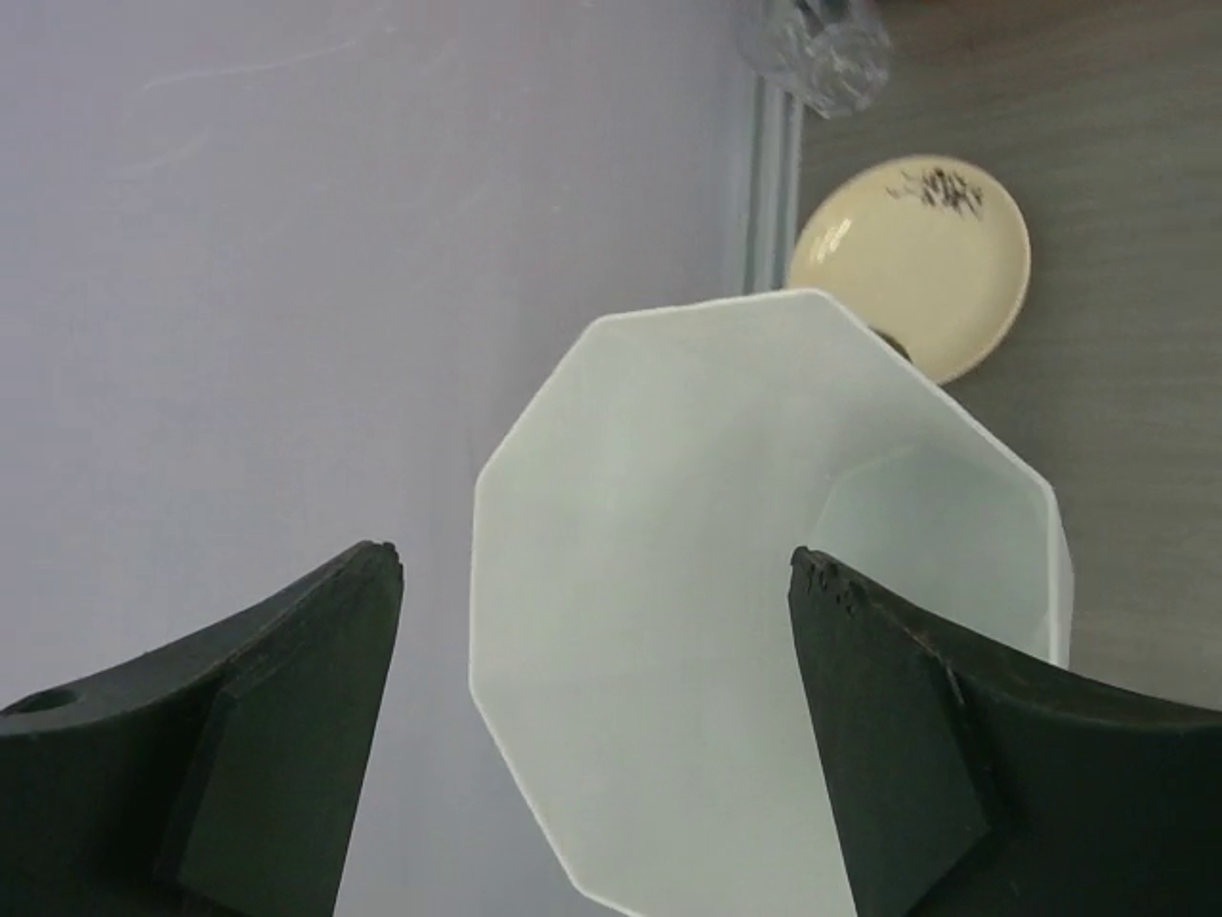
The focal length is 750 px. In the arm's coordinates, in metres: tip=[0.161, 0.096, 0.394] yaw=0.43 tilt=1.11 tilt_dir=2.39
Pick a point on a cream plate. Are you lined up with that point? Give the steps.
Cream plate: at (919, 243)
Going straight down, the gripper lands at: (986, 541)
Offset right in the picture: about -0.029 m
Offset up in the picture: about 0.194 m
Picture right, in the arm's axes = (cos(yaw), sin(yaw)) = (cos(0.43), sin(0.43)) = (0.909, 0.417)
Picture up, in the arm's axes = (-sin(yaw), cos(yaw)) = (-0.417, 0.909)
Move = offset right * picture right + offset up * picture up = -0.029 * (0.909, 0.417) + 0.194 * (-0.417, 0.909) = (-0.107, 0.164) m
New position = tip + move = (0.161, 0.096) + (-0.107, 0.164) = (0.054, 0.260) m
Distance to move = sqrt((-0.107)^2 + 0.164^2) = 0.196 m
Lined up (within 0.02 m)? 0.196 >= 0.02, so no
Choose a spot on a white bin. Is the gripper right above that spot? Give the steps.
White bin: at (642, 707)
Going straight down, the gripper lands at: (986, 541)
Offset right in the picture: about -0.115 m
Offset up in the picture: about -0.076 m
Picture right, in the arm's axes = (cos(yaw), sin(yaw)) = (cos(0.43), sin(0.43)) = (0.909, 0.417)
Picture up, in the arm's axes = (-sin(yaw), cos(yaw)) = (-0.417, 0.909)
Move = offset right * picture right + offset up * picture up = -0.115 * (0.909, 0.417) + (-0.076) * (-0.417, 0.909) = (-0.073, -0.117) m
New position = tip + move = (0.161, 0.096) + (-0.073, -0.117) = (0.088, -0.021) m
Distance to move = sqrt((-0.073)^2 + (-0.117)^2) = 0.138 m
Lined up (within 0.02 m)? 0.138 >= 0.02, so no
